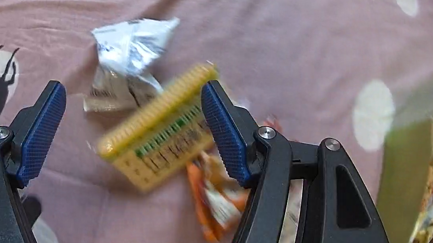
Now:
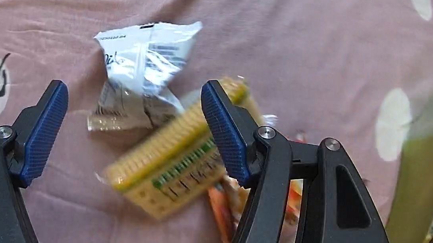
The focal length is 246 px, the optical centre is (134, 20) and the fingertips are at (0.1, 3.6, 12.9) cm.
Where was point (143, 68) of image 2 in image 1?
[128, 54]
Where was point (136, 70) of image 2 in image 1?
[122, 56]
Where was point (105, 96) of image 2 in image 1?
[97, 78]
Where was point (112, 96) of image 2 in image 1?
[102, 77]
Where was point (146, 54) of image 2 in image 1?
[131, 43]
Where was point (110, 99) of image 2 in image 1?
[101, 81]
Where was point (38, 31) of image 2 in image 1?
[44, 28]
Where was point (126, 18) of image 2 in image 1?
[118, 17]
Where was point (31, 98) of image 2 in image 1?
[36, 87]
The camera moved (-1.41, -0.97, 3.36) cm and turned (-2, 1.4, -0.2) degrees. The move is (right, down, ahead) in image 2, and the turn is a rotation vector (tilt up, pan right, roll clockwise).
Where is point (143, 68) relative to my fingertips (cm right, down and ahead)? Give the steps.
Same point in image 1: (128, 54)
Lens distortion: small
Corrected for the turn = (128, 54) rotated by (2, -1.4, 0.2) degrees = (122, 45)
Shift in y = 45 − 68 = -23 px
Pixels from centre = 45 − 20 = 25 px
Depth = (focal length × move down − pixels from centre × move ahead) ÷ shift = (246 × (-0.97) − 25 × 3.36) ÷ (-23) = (-238.62 − 84) ÷ (-23) = -322.62 ÷ (-23) = 14.0 cm
Right of the camera = (x − centre x) × depth ÷ focal length = (143 − 134) × 14.0 ÷ 246 = 0.5 cm
Down from the camera = (y − centre y) × depth ÷ focal length = (68 − 20) × 14.0 ÷ 246 = 2.7 cm
From the fingertips = (right, down, depth) − fingertips = (0.5, 2.7, 14.0) − (0.1, 3.6, 12.9) = (0.4, -0.9, 1.1) cm
Is that point where the fingertips would close? maybe
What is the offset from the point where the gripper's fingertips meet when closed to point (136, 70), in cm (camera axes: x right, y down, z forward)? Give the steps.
Same point in image 1: (122, 56)
Lens distortion: small
Corrected for the turn = (122, 56) rotated by (2, -1.4, 0.2) degrees = (116, 47)
Shift in y = 47 − 70 = -23 px
Pixels from centre = 47 − 20 = 27 px
Depth = (focal length × move down − pixels from centre × move ahead) ÷ shift = (246 × (-0.97) − 27 × 3.36) ÷ (-23) = (-238.62 − 90.72) ÷ (-23) = -329.34 ÷ (-23) = 14.3 cm
Right of the camera = (x − centre x) × depth ÷ focal length = (136 − 134) × 14.3 ÷ 246 = 0.1 cm
Down from the camera = (y − centre y) × depth ÷ focal length = (70 − 20) × 14.3 ÷ 246 = 2.9 cm
From the fingertips = (right, down, depth) − fingertips = (0.1, 2.9, 14.3) − (0.1, 3.6, 12.9) = (0.0, -0.7, 1.4) cm
Is that point where the fingertips would close? no
